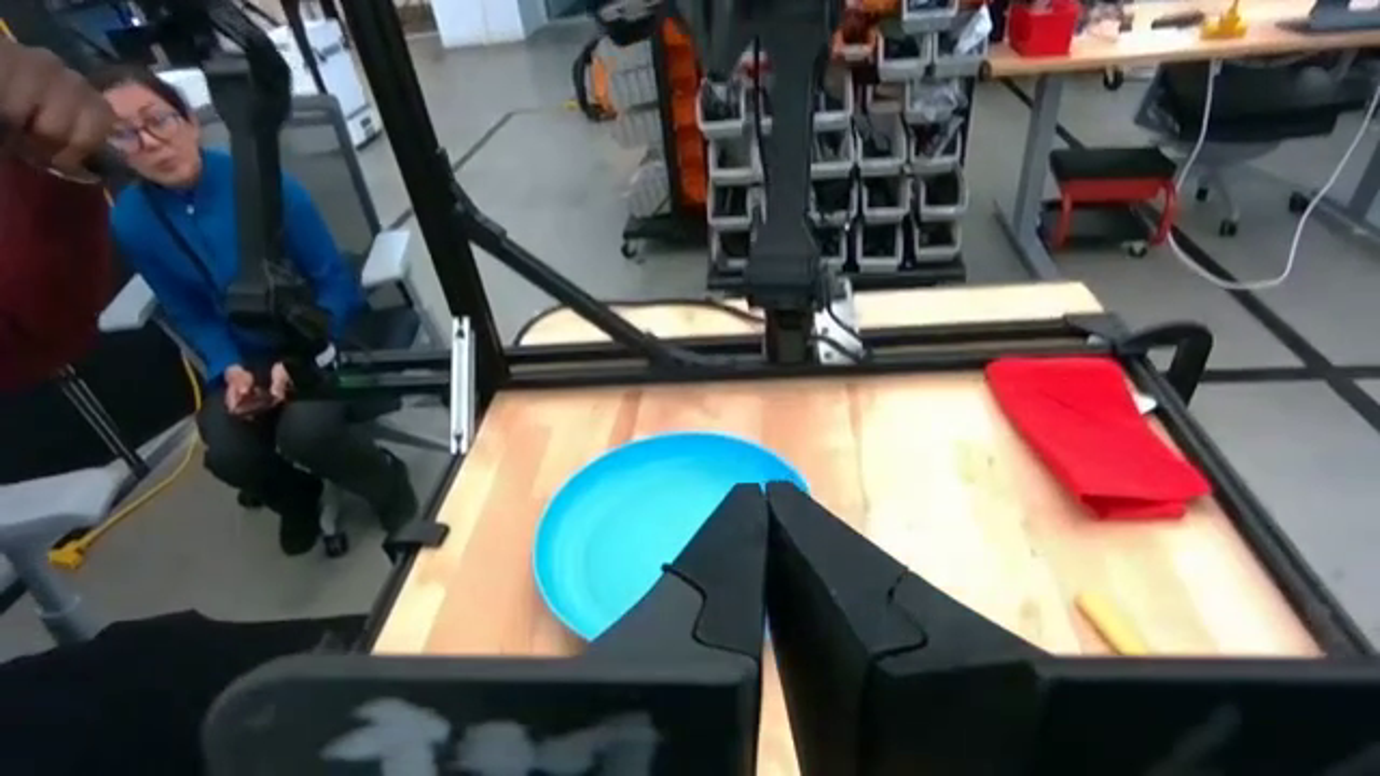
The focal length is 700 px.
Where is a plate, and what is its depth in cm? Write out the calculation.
Position in the image: (626, 516)
Edges: (539, 588), (745, 441)
Size in pixels = sqrt((745 - 539)**2 + (588 - 441)**2) = 253 px
Actual size ~ 23.1 cm
Depth = focal length * actual size / size in pixels = 700 * 23.1 / 253 = 63.9 cm
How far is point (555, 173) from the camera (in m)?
3.599
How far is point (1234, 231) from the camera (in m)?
2.530
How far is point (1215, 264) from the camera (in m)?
2.372
